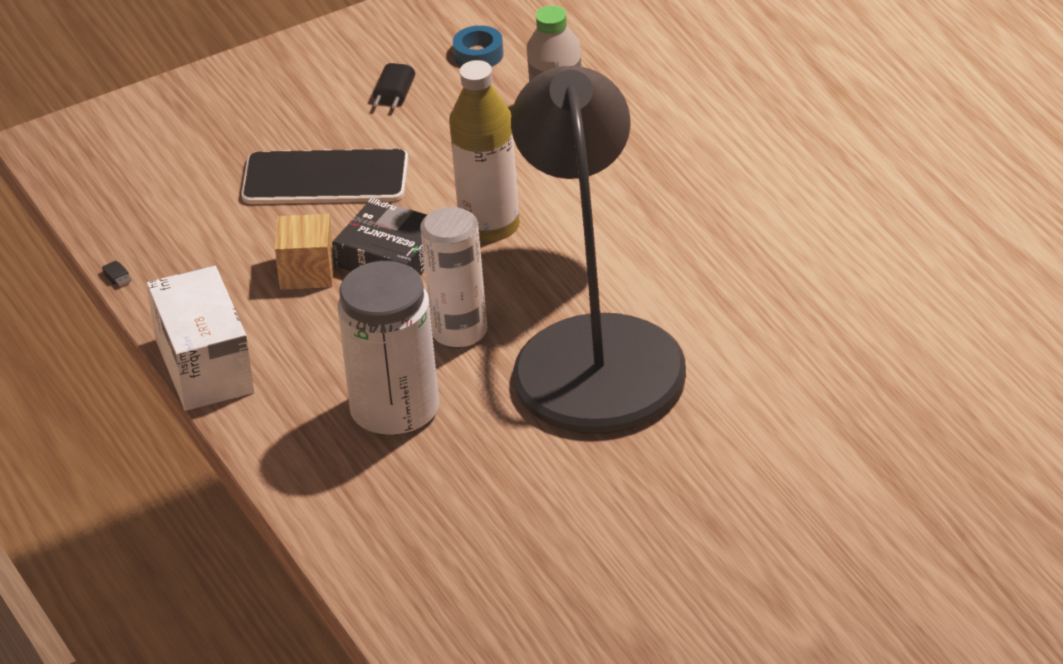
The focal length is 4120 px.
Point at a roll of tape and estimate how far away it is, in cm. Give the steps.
Location: (477, 39)
Edges: (453, 46), (502, 46)
Size in pixels = 502 − 453 = 49 px
Real size ≈ 5.1 cm
Depth = focal length × real size ÷ size in pixels = 4120 × 5.1 ÷ 49 = 428.8 cm
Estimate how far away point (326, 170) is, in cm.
407.8
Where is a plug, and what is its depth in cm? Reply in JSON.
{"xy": [116, 273], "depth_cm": 397.6}
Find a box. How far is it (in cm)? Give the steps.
Location: (200, 338)
Edges: (184, 273), (217, 402)
Size in pixels = √((217 − 184)² + (402 − 273)²) = 133 px
Real size ≈ 12.9 cm
Depth = focal length × real size ÷ size in pixels = 4120 × 12.9 ÷ 133 = 399.6 cm
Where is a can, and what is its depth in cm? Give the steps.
Location: (454, 276)
Edges: (426, 280), (481, 274)
Size in pixels = √((481 − 426)² + (280 − 274)²) = 55 px
Real size ≈ 5.2 cm
Depth = focal length × real size ÷ size in pixels = 4120 × 5.2 ÷ 55 = 389.5 cm
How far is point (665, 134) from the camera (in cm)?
410.2
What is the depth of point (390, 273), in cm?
372.8
